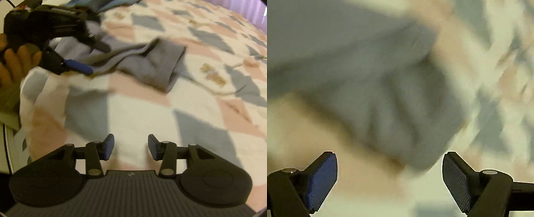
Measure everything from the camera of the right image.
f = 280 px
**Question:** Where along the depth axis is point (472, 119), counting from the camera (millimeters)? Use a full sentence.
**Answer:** The distance from the camera to point (472, 119) is 408 mm.

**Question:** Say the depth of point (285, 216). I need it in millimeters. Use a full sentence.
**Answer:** From where the picture was taken, point (285, 216) is about 70 mm away.

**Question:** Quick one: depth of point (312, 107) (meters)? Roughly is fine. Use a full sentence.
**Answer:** Point (312, 107) sits 0.22 m from the camera.

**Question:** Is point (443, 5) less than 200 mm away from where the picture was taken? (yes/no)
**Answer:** no

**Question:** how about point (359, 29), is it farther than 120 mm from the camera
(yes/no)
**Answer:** yes

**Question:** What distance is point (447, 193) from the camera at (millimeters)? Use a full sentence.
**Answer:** Along the camera's viewing axis, point (447, 193) is 348 mm out.

